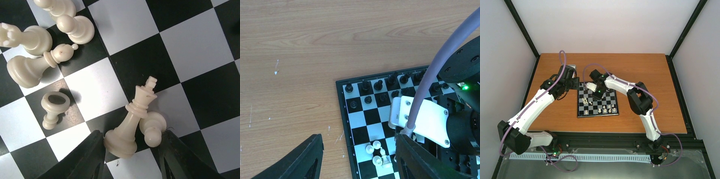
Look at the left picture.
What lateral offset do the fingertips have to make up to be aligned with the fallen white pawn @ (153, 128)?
right 0.4 inches
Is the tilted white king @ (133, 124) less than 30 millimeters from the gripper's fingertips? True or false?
true
